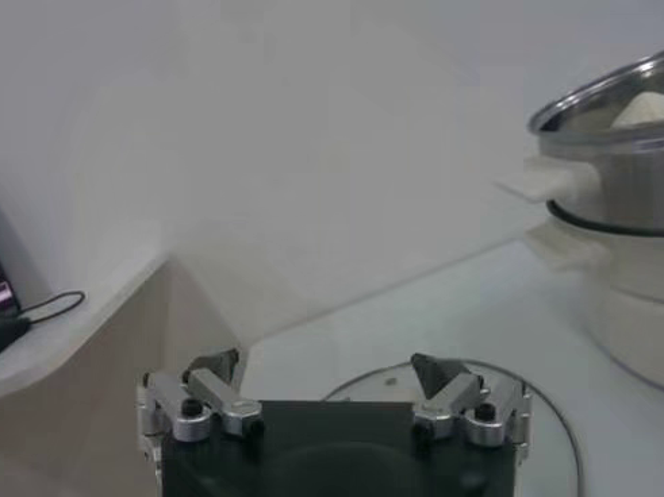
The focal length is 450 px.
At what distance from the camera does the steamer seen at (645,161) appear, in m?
0.283 meters
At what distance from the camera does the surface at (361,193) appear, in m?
0.675 meters
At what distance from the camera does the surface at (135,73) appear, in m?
0.616 meters
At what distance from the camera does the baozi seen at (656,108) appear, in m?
0.402 meters
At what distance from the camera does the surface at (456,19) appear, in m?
0.608 meters
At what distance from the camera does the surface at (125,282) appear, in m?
0.568 meters
